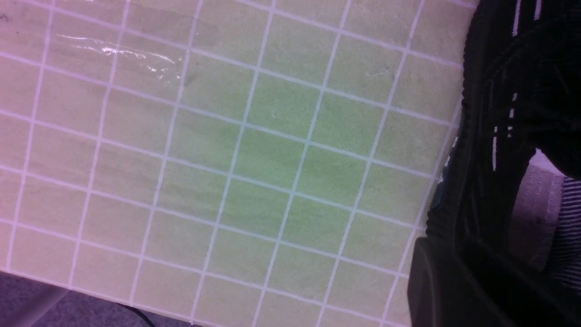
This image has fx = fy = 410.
The spot at pixel (391, 147) has a depth from the camera of 30.4 centimeters.
The estimated depth of the spot at pixel (241, 34) from the camera is 29.4 centimeters.
The depth of the spot at pixel (44, 211) is 31.2 centimeters.
The spot at pixel (337, 55) appears at a camera distance of 29.5 centimeters.
Going straight from the spot at pixel (44, 211) to the spot at pixel (241, 34) covers 20.0 centimeters.
The range from the camera to the spot at pixel (154, 265) is 31.7 centimeters.
From the viewpoint of this photo, the spot at pixel (257, 175) is 30.8 centimeters away.
The segment joining the spot at pixel (337, 55) and the spot at pixel (257, 175) has a length of 10.6 centimeters.
